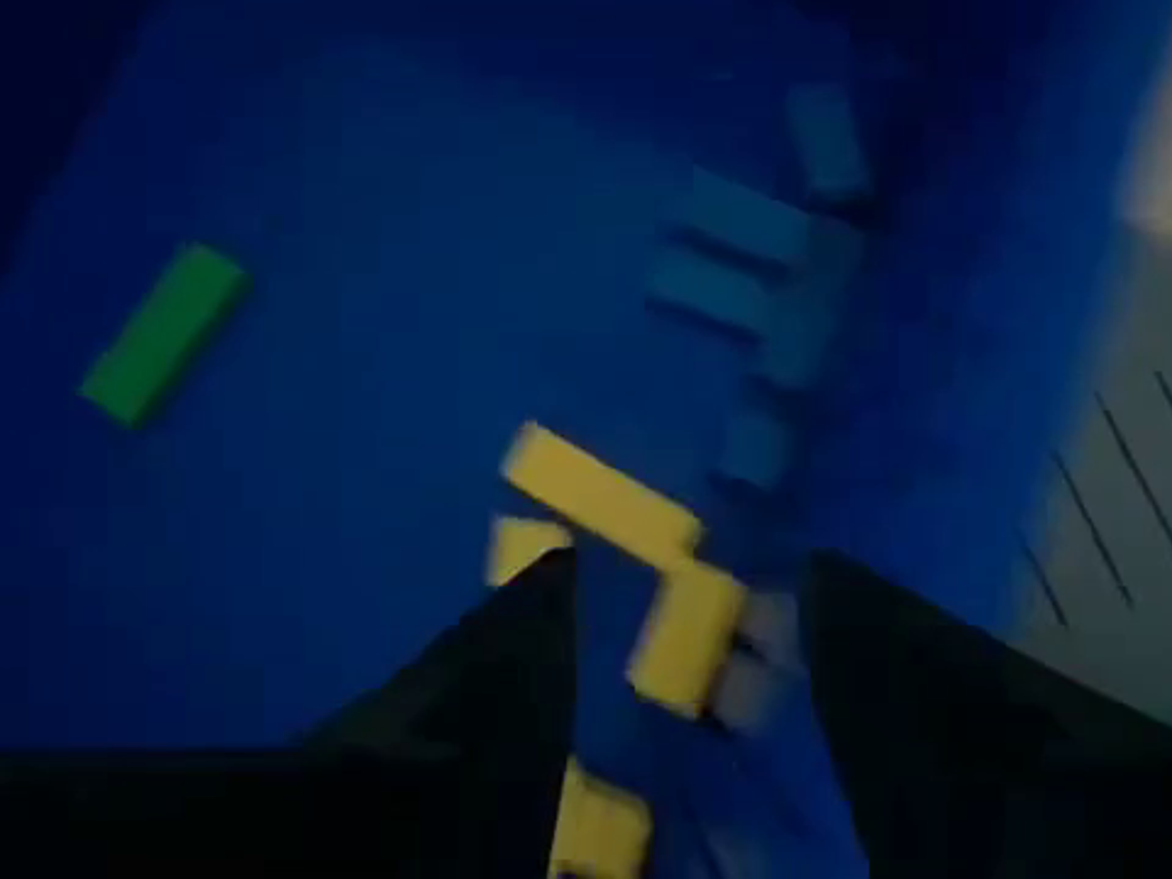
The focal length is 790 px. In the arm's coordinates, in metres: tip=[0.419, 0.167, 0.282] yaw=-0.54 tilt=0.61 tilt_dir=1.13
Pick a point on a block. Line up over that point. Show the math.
Block: pixel (135, 374)
Spot straight below the gripper: (689, 631)
Error right in the image ≈ -0.253 m
Error up in the image ≈ 0.119 m
Image right, in the arm's axes = (cos(yaw), sin(yaw)) = (cos(-0.54), sin(-0.54)) = (0.858, -0.514)
Image up, in the arm's axes = (-sin(yaw), cos(yaw)) = (0.514, 0.858)
Move = error right × image right + error up × image up = -0.253 × (0.858, -0.514) + 0.119 × (0.514, 0.858) = (-0.156, 0.232) m
Target = tip + move = (0.419, 0.167) + (-0.156, 0.232) = (0.263, 0.399) m
Distance to move = √((-0.156)² + 0.232²) = 0.280 m
Already lined up (within 0.02 m)? 0.280 ≥ 0.02, so no
